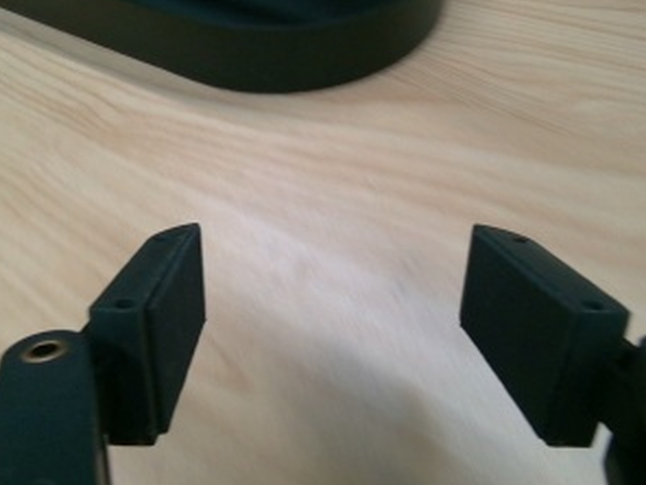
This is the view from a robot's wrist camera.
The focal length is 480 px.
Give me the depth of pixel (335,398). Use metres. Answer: I'd say 0.127 metres.
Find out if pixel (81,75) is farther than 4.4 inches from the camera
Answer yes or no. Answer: Yes.
